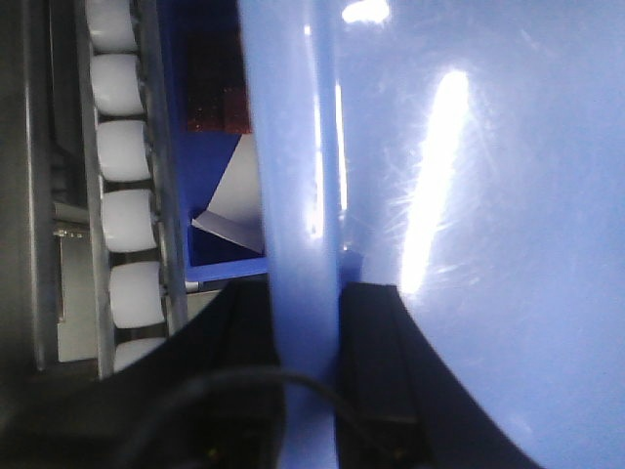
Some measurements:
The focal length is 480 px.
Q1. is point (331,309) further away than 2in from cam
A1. yes

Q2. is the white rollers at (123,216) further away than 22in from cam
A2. no

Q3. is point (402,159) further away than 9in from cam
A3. no

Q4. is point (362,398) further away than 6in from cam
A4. no

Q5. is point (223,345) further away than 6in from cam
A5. no

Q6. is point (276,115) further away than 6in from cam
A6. no

